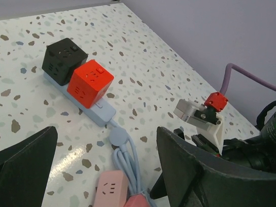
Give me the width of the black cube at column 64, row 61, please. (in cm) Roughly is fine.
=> Approx. 8 cm.
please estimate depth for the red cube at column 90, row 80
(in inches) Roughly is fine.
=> Approx. 14 in.
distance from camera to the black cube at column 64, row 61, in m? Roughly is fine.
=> Approx. 0.35 m.
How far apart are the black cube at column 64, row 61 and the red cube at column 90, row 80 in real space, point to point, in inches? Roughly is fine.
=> Approx. 2 in.
